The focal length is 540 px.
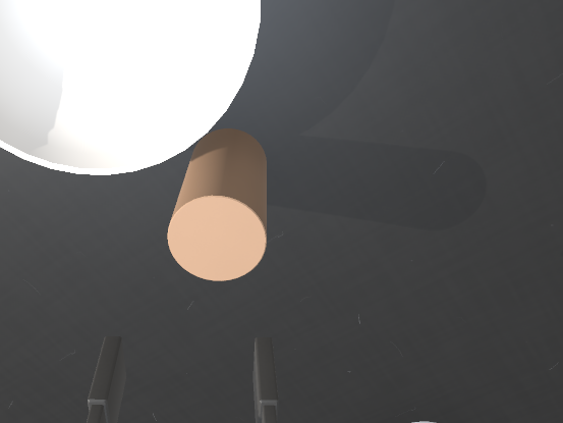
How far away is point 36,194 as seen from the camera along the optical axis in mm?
283

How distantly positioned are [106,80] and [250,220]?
0.11m

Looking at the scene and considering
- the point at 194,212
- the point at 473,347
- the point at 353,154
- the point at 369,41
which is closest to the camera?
the point at 194,212

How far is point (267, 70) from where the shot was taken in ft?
0.84

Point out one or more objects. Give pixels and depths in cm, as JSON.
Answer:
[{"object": "cylinder", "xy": [221, 208], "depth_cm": 20.4}, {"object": "bowl", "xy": [82, 59], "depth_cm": 24.7}]

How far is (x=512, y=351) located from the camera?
13.42 inches

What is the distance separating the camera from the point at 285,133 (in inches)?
10.68

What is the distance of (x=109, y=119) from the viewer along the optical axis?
24.7 centimetres

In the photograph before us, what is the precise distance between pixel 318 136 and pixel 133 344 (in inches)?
6.96

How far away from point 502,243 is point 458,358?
0.274 ft

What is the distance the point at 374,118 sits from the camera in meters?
0.27

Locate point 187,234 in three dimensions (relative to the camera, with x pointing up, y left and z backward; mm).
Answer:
(-9, 37, -209)

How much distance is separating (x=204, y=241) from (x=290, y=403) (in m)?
0.19

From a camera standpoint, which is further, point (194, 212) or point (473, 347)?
point (473, 347)

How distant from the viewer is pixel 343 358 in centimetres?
34.2

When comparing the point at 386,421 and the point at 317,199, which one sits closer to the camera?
the point at 317,199

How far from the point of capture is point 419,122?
27.1 centimetres

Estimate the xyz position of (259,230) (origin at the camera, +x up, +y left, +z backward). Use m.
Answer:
(-0.007, 0.009, -0.209)
